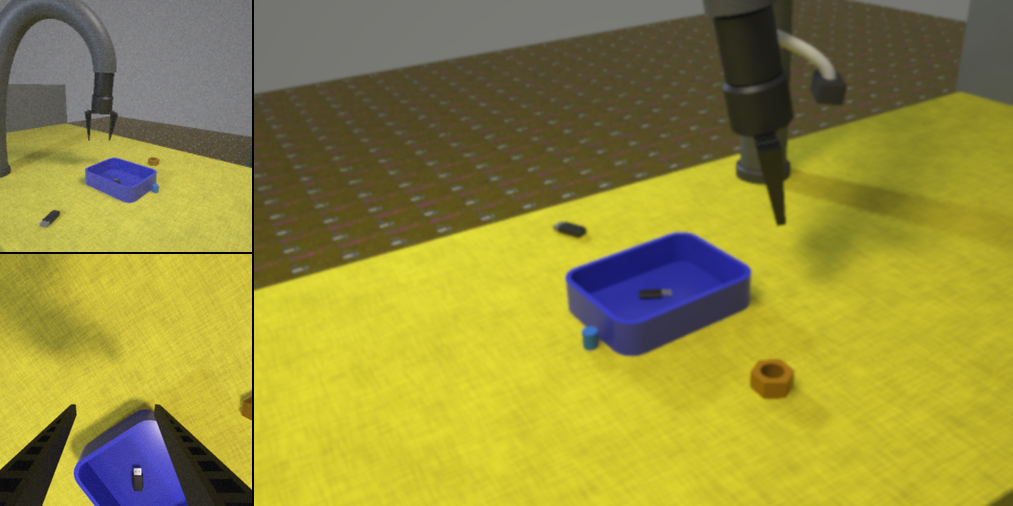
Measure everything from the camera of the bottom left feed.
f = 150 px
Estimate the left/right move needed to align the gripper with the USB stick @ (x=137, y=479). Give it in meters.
Right 0.036 m.
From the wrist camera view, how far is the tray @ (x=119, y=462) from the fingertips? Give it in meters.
0.159 m.
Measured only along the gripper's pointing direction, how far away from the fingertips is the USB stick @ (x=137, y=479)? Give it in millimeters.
59 mm.
